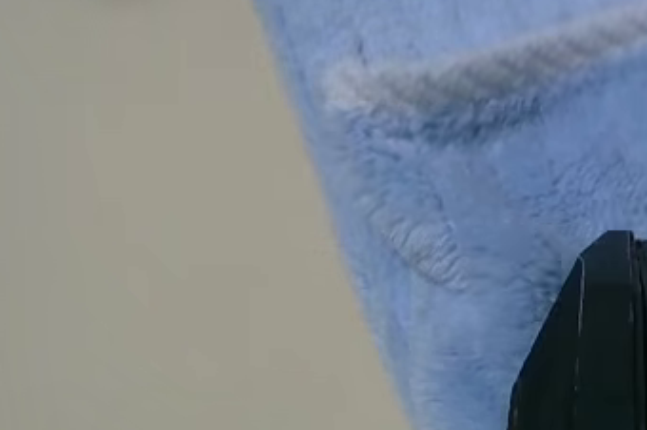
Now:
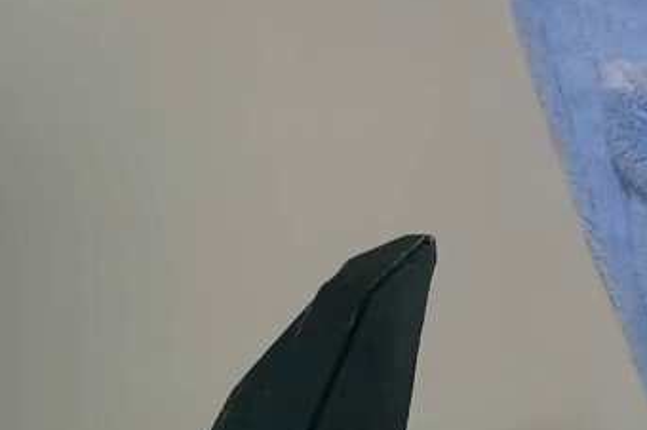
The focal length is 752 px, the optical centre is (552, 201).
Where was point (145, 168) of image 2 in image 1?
out of view
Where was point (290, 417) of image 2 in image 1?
on the gripper
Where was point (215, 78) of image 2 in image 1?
out of view
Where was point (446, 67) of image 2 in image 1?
[195, 83]
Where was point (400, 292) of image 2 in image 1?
on the gripper
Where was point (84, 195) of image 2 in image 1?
out of view
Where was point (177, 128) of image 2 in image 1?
out of view
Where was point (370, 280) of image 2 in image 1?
on the gripper
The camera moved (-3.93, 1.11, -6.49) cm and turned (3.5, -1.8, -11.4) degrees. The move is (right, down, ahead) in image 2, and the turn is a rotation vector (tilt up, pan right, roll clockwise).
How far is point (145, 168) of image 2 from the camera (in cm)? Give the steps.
In image 1: out of view, so can't triangulate
Depth ≈ 22.1 cm
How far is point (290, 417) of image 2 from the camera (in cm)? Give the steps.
In image 1: it moves with the camera, so can't triangulate
Depth ≈ 7.7 cm
